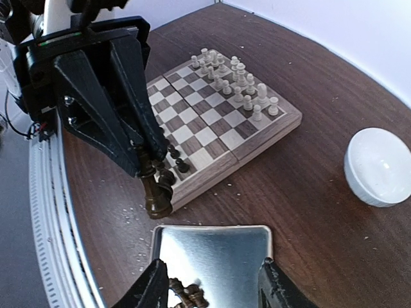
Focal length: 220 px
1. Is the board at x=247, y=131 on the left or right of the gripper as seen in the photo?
right
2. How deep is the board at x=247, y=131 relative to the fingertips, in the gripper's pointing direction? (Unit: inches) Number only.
10.7
